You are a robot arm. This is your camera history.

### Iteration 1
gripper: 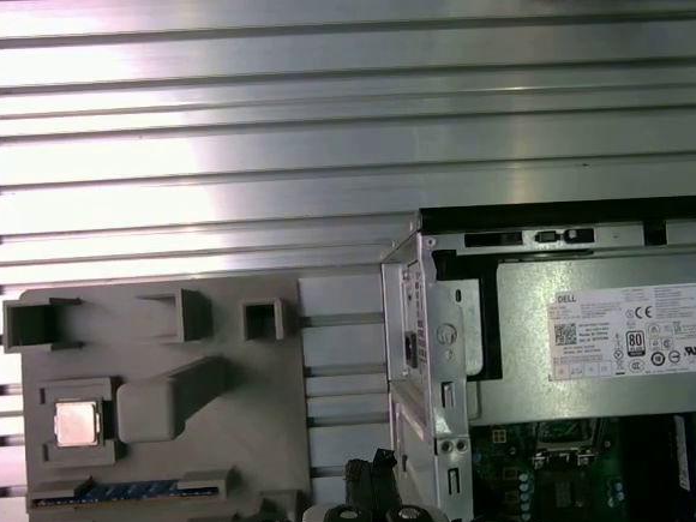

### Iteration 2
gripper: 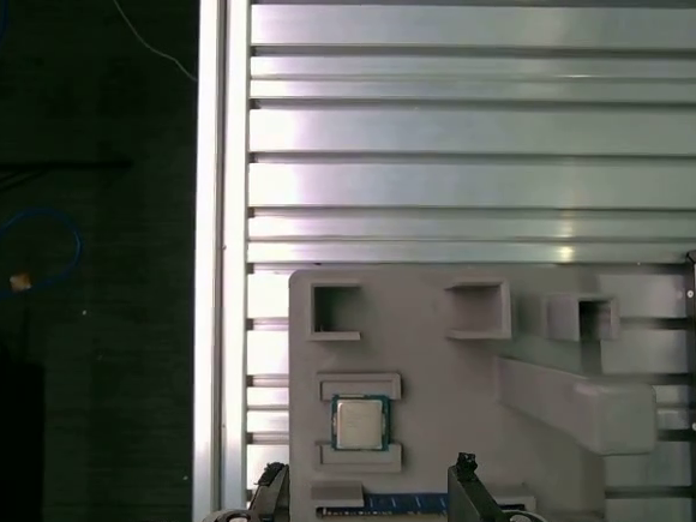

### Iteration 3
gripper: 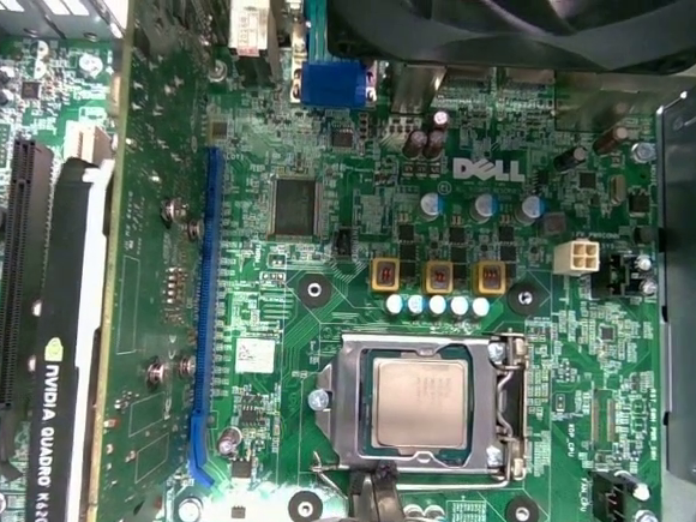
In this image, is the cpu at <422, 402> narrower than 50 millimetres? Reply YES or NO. YES
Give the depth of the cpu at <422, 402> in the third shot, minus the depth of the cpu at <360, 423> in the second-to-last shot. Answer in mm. -153
